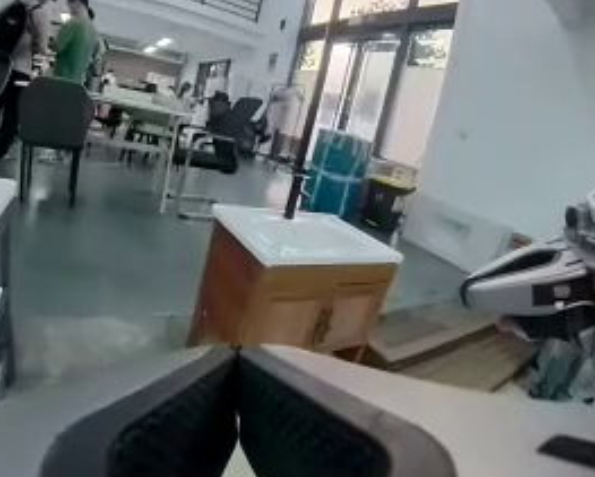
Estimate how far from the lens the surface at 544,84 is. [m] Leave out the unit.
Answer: 2.58
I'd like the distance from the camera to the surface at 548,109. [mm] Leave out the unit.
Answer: 2582
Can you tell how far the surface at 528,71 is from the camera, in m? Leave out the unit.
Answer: 2.68
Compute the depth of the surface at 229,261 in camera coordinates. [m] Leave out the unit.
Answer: 1.11
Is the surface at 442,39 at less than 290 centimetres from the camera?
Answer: No.
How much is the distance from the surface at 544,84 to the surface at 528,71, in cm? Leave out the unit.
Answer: 21
